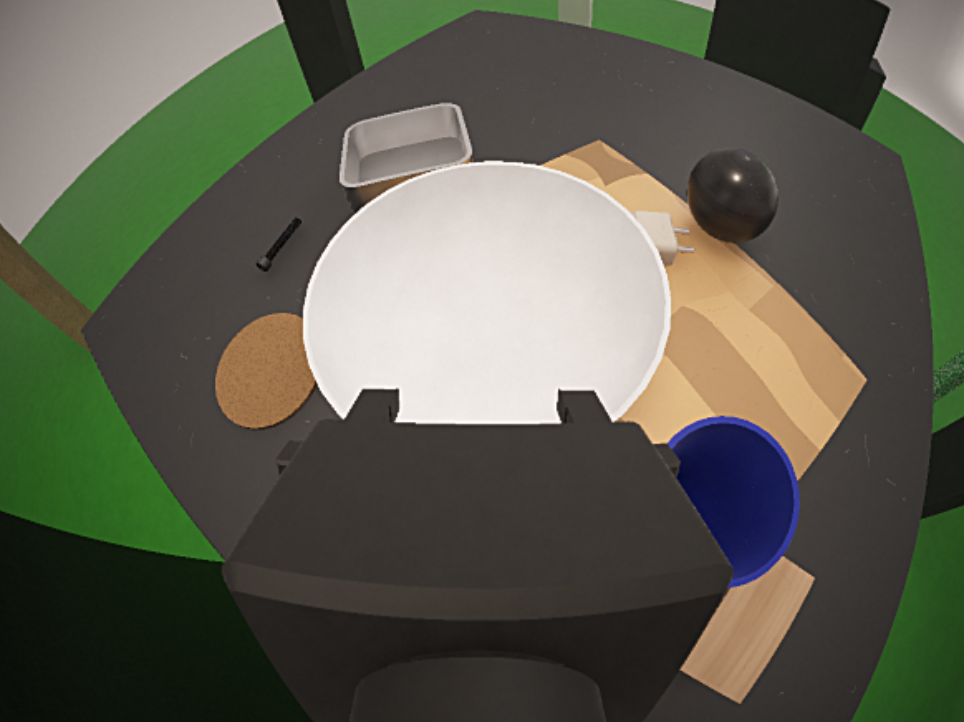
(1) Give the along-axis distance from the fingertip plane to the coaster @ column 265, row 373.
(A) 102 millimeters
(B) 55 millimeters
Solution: A
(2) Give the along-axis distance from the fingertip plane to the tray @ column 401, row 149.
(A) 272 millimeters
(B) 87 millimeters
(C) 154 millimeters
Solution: A
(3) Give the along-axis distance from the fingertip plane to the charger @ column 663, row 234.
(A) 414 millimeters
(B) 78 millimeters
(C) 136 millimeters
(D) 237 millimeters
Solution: C
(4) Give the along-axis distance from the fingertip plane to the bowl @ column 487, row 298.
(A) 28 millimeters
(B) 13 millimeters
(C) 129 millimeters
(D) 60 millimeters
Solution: C
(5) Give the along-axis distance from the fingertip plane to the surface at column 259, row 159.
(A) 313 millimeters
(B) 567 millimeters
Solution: A
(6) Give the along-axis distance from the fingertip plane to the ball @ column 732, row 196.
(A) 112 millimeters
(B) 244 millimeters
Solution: A
